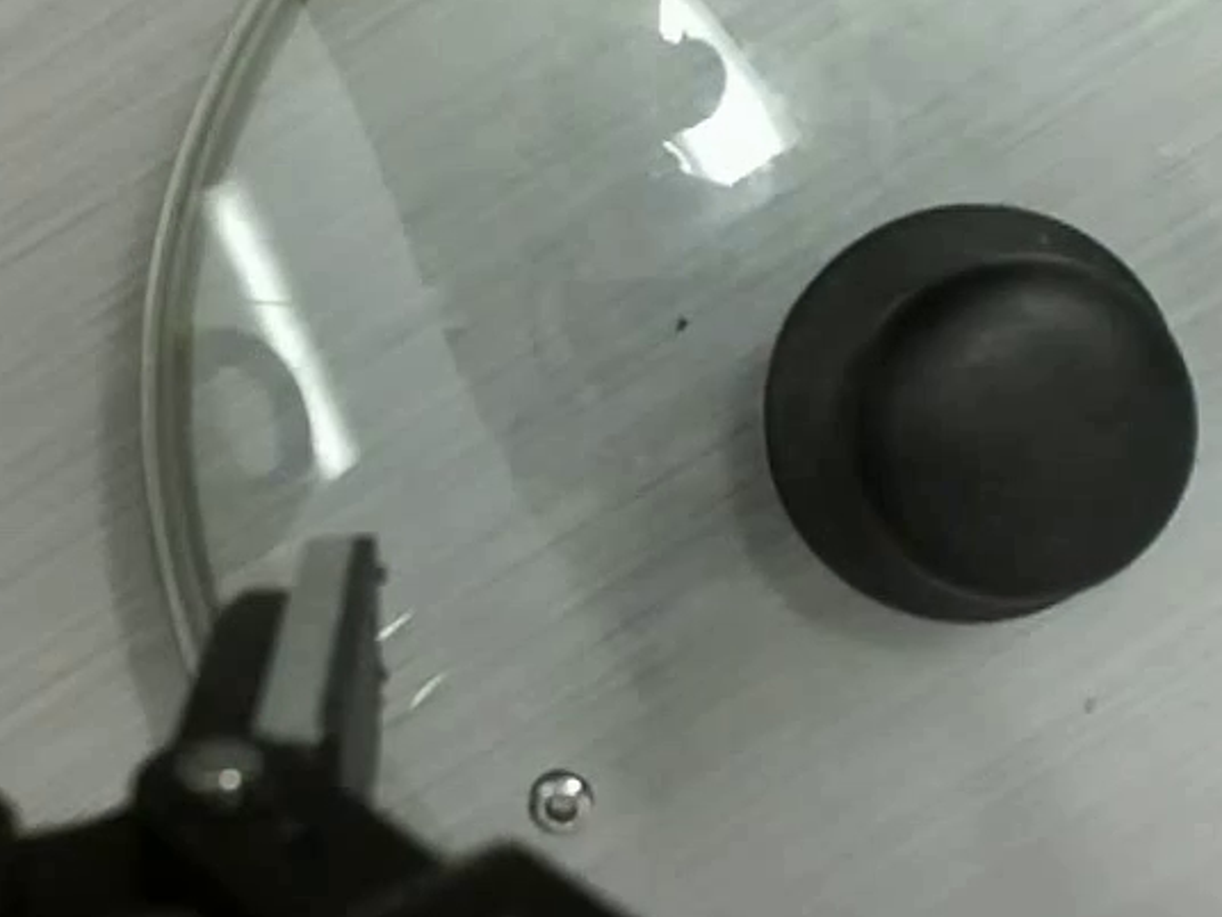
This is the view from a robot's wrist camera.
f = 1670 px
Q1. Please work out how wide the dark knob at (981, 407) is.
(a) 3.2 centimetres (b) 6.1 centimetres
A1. b

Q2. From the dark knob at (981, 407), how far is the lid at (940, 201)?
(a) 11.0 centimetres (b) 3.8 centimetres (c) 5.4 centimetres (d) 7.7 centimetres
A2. c

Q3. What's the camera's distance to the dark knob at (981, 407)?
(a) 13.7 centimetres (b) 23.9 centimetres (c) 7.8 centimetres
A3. b

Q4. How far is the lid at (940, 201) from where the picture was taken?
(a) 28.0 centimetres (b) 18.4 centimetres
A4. a

